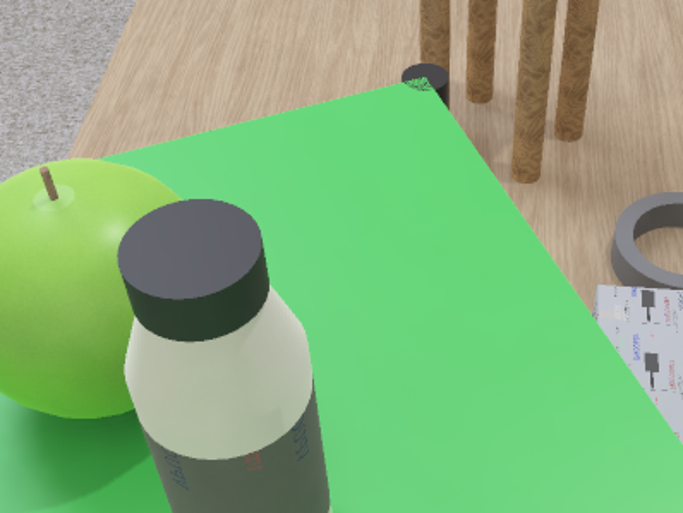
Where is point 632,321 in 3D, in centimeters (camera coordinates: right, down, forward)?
(17.7, 3.9, 61.9)

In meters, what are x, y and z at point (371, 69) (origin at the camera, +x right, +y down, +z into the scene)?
(0.028, -0.170, 0.959)

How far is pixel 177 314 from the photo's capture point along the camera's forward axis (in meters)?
0.210

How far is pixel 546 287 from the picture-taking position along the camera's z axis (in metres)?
0.359

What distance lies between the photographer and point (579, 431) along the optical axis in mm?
315

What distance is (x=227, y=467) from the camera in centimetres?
23.7

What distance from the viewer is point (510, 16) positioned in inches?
39.69

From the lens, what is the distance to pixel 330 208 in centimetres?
39.6

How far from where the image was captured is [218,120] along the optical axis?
0.917 m

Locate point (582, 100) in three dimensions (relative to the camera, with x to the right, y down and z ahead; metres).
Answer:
(0.196, -0.127, 0.840)

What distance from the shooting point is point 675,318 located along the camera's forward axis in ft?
2.030

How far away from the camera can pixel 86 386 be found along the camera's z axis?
11.55 inches
